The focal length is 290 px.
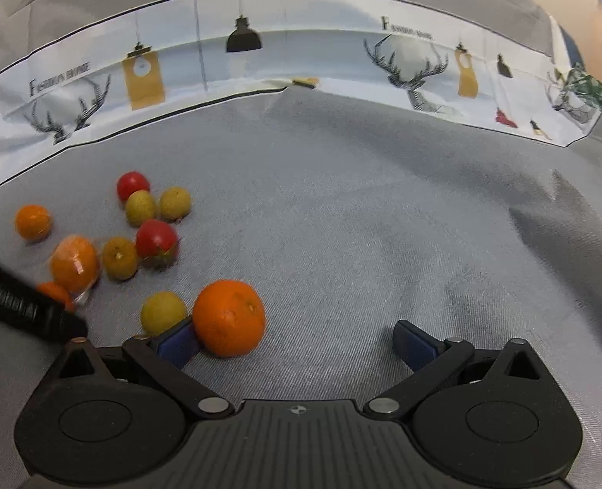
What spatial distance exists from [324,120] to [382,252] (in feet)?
0.627

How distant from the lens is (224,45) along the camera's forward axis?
1.188 ft

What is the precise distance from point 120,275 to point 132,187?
8.5 cm

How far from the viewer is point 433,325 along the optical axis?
14.4 centimetres

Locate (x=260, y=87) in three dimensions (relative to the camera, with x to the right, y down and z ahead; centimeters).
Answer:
(-5.2, -20.4, 33.6)

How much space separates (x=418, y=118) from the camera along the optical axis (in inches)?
10.55

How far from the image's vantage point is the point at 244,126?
0.309 metres

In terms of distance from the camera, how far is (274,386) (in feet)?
0.396

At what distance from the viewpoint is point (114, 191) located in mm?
230

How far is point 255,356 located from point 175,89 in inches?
17.02

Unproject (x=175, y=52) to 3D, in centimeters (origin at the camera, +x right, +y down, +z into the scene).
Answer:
(-19.3, -29.9, 34.8)

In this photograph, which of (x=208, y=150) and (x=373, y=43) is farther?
(x=373, y=43)

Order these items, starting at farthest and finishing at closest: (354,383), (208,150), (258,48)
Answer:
(258,48), (208,150), (354,383)

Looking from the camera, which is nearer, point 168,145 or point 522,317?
point 522,317

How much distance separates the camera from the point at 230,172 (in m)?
0.247

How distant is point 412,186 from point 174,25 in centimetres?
41.6

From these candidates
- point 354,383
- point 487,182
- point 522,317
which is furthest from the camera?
point 487,182

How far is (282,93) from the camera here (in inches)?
13.31

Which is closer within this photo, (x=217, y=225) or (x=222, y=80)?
(x=217, y=225)

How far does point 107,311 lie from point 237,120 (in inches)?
10.14

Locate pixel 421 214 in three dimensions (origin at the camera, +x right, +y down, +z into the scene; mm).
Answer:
(95, -24, 215)

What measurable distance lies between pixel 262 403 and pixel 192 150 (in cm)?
27.6

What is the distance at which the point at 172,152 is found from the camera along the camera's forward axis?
0.272m
